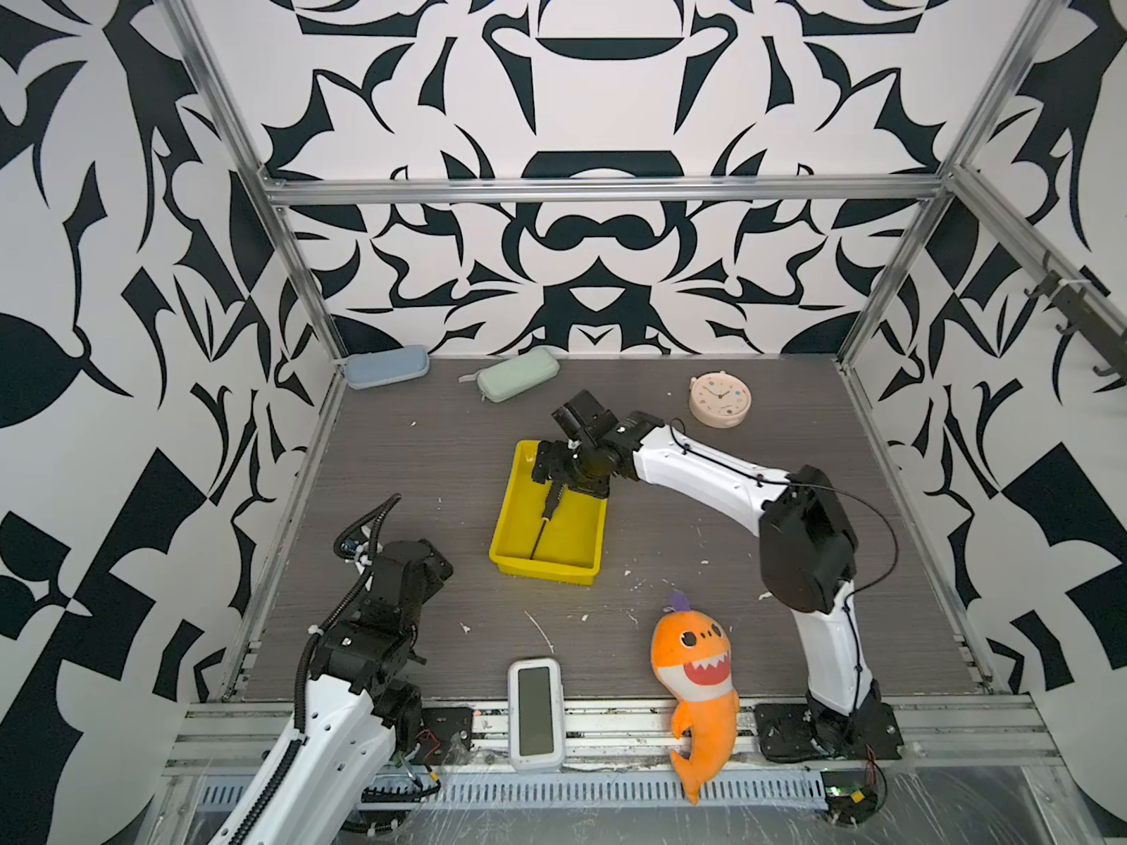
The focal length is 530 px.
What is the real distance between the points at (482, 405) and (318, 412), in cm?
38.7
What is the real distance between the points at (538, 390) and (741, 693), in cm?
68.5
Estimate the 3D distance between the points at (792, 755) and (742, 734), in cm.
6.7
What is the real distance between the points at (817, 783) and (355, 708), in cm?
61.7
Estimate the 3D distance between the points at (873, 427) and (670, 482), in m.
0.769
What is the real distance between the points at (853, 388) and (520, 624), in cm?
92.6
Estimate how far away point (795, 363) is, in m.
1.252
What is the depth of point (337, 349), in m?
1.223
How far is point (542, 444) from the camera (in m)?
0.839
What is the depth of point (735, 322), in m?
1.208
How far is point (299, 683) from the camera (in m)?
0.531
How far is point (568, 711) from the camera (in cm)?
78.8
